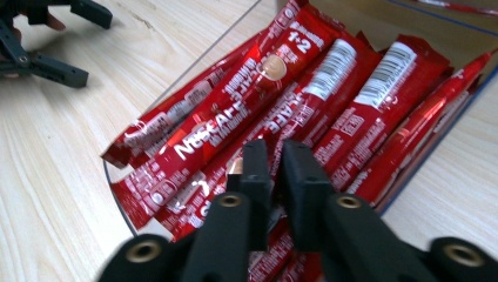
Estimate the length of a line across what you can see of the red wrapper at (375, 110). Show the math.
Physical size ≈ 2.0 cm
Opposite edges: (357, 96), (394, 126)
Size in the image = √((394 - 357)² + (126 - 96)²) = 48 px
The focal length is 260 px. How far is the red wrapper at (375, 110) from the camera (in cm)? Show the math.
Distance from the camera = focal length × physical size / size in the image = 260 × 2.0 / 48 = 10.8 cm
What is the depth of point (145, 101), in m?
0.235
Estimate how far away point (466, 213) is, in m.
0.149
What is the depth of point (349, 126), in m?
0.110
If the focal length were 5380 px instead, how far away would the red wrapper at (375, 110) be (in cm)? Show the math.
Distance from the camera = focal length × physical size / size in the image = 5380 × 2.0 / 48 = 224.2 cm
